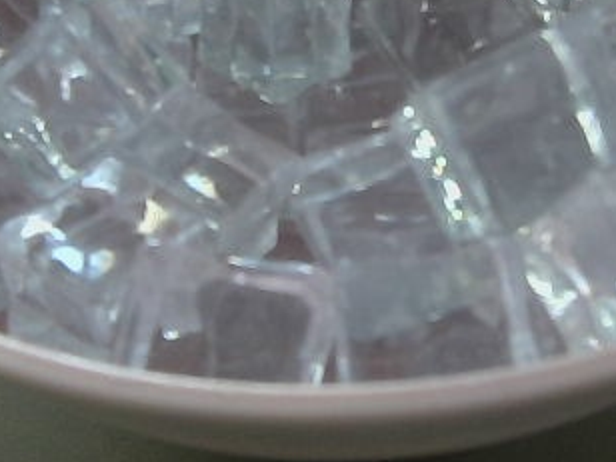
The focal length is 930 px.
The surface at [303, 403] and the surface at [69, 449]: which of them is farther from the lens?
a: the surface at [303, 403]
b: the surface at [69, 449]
b

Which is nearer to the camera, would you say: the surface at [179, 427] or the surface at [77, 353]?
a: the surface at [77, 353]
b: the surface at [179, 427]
b

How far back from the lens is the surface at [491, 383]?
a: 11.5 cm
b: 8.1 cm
b

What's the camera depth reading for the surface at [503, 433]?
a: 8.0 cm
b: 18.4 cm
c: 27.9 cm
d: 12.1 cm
d

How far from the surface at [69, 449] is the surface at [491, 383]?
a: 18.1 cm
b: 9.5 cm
a

